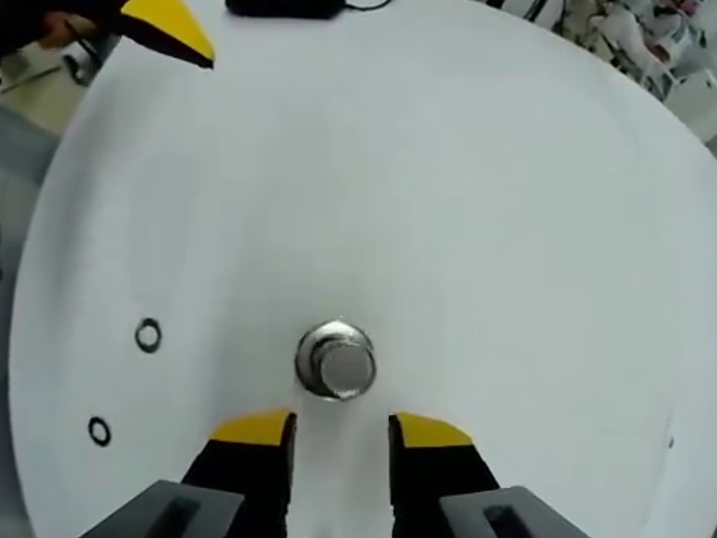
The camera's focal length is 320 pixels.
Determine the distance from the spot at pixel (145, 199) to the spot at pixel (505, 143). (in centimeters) ~24.4 centimeters
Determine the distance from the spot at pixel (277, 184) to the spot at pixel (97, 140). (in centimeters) ~15.5 centimeters
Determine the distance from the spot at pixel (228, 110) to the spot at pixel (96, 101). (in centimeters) ~13.9 centimeters
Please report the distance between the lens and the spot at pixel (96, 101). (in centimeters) ~17.6 centimeters
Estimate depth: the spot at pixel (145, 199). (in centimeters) ~16.2 centimeters
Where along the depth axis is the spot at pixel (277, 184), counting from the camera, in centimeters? ~17.4 centimeters
